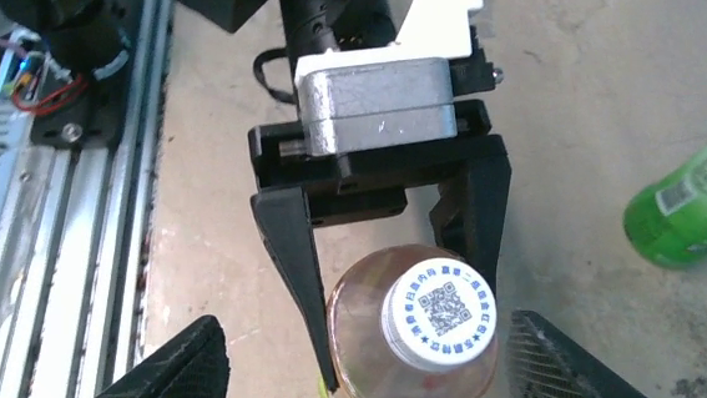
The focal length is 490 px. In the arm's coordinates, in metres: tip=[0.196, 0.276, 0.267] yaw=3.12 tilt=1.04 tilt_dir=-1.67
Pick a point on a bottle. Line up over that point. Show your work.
Bottle: at (410, 387)
Where the gripper would land: (338, 396)
Error right in the picture ~ 0.022 m
Error up in the picture ~ 0.000 m
Picture right, in the arm's axes = (cos(yaw), sin(yaw)) = (cos(3.12), sin(3.12)) = (-1.000, 0.022)
Picture up, in the arm's axes = (-sin(yaw), cos(yaw)) = (-0.022, -1.000)
Move = error right * picture right + error up * picture up = 0.022 * (-1.000, 0.022) + 0.000 * (-0.022, -1.000) = (-0.022, 0.000) m
New position = tip + move = (0.196, 0.276) + (-0.022, 0.000) = (0.174, 0.276) m
Length of the move = sqrt((-0.022)**2 + 0.000**2) = 0.022 m
Lined up already (within 0.02 m)? 0.022 >= 0.02, so no
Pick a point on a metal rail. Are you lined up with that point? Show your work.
Metal rail: at (36, 187)
Where the gripper would land: (338, 396)
Error right in the picture ~ -0.234 m
Error up in the picture ~ 0.169 m
Picture right, in the arm's axes = (cos(yaw), sin(yaw)) = (cos(3.12), sin(3.12)) = (-1.000, 0.022)
Picture up, in the arm's axes = (-sin(yaw), cos(yaw)) = (-0.022, -1.000)
Move = error right * picture right + error up * picture up = -0.234 * (-1.000, 0.022) + 0.169 * (-0.022, -1.000) = (0.230, -0.174) m
New position = tip + move = (0.196, 0.276) + (0.230, -0.174) = (0.426, 0.102) m
Length of the move = sqrt(0.230**2 + (-0.174)**2) = 0.288 m
Lined up (within 0.02 m)? 0.288 >= 0.02, so no
